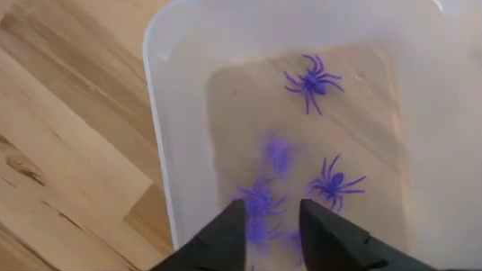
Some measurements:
Measure the sideways offset of the purple spider at x=263, y=205 from the jaws. [meters]
=> 0.003 m to the left.
How far forward is the purple spider at x=263, y=205, measured from the fingertips along where the gripper points (meters)?
=> ~0.061 m.
